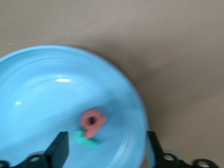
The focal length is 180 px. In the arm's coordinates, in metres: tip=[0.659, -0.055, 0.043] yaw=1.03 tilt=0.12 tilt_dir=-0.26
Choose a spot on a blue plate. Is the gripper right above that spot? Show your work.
Blue plate: at (26, 97)
Where the gripper would land: (108, 116)
Offset right in the image ≈ -0.094 m
Offset up in the image ≈ 0.026 m
Image right, in the arm's axes = (cos(yaw), sin(yaw)) = (cos(1.03), sin(1.03)) = (0.515, 0.857)
Image up, in the arm's axes = (-sin(yaw), cos(yaw)) = (-0.857, 0.515)
Move = offset right × image right + offset up × image up = -0.094 × (0.515, 0.857) + 0.026 × (-0.857, 0.515) = (-0.071, -0.067) m
Target = tip + move = (0.659, -0.055) + (-0.071, -0.067) = (0.588, -0.122) m
Distance to move = √((-0.071)² + (-0.067)²) = 0.098 m
Lined up (within 0.02 m)? 0.098 ≥ 0.02, so no
